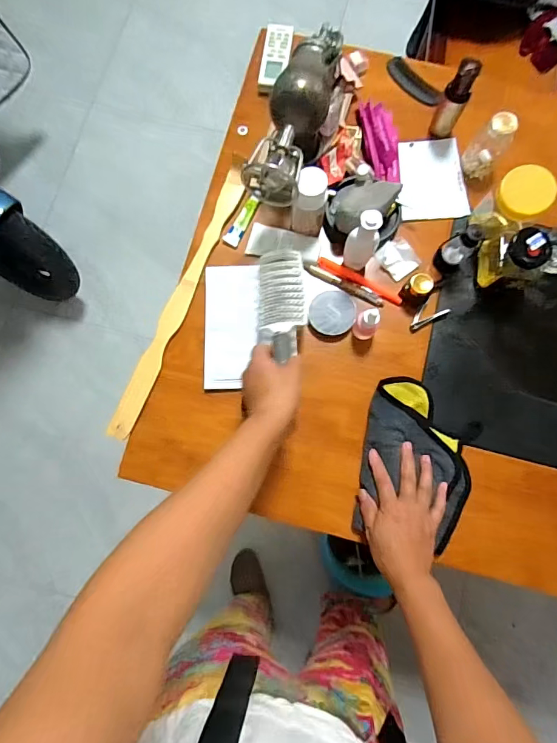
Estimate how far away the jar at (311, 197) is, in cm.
61.2
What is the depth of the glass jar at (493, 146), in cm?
65.4
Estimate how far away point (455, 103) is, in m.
0.634
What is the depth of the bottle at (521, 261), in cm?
61.4
